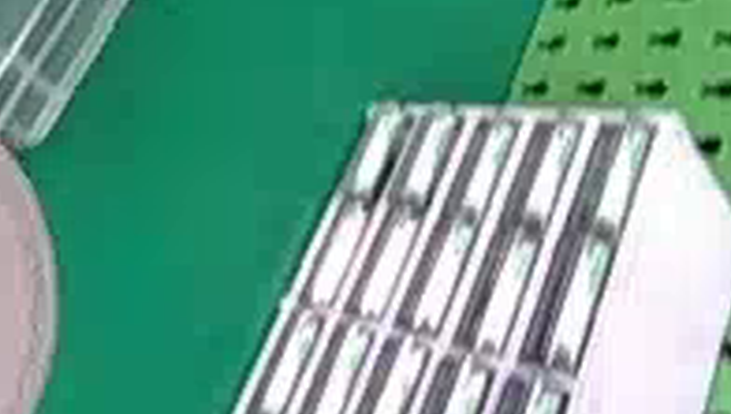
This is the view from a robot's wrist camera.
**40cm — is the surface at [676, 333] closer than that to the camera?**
no

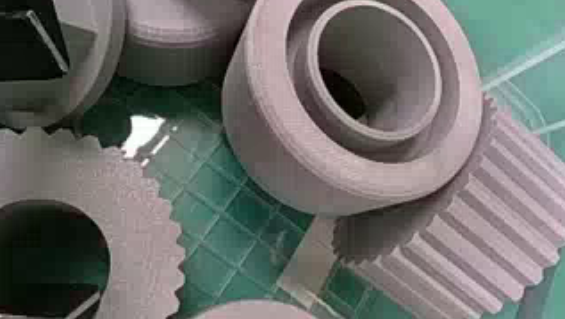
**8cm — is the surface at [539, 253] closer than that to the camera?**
no

